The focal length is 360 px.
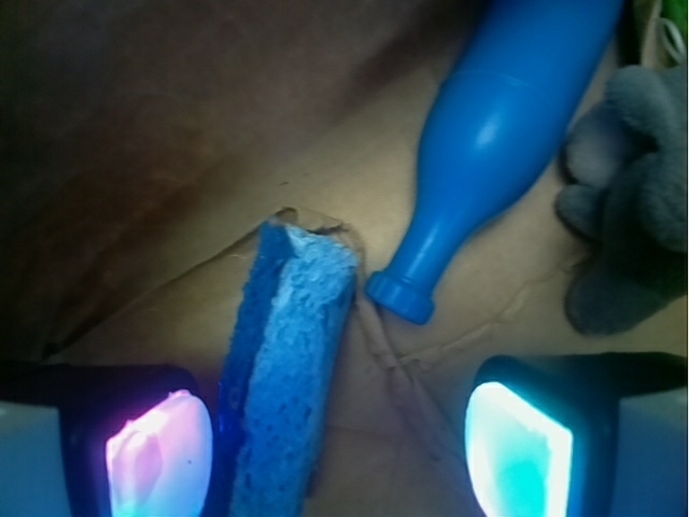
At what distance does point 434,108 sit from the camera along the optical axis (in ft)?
0.279

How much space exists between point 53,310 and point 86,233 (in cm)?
2.6

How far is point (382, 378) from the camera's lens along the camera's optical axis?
98 mm

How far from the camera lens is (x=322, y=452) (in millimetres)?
98

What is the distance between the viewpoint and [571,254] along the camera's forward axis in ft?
0.326

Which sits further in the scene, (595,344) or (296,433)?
(595,344)

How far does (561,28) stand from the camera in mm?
78

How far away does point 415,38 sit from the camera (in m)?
0.104

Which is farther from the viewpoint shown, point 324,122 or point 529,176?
point 324,122

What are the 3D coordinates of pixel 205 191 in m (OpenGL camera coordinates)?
(-0.036, 0.021, -0.103)

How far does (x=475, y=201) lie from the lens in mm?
81

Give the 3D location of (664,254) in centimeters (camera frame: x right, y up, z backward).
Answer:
(7.2, 0.2, -6.9)

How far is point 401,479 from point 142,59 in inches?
4.74

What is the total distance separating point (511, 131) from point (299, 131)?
58mm

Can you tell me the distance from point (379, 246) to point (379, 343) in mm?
28

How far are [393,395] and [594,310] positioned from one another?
0.192ft

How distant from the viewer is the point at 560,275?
0.099 meters

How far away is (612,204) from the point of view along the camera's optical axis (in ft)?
0.265

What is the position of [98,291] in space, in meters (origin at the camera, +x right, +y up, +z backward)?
(-0.068, -0.008, -0.102)

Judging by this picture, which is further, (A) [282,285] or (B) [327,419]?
(B) [327,419]
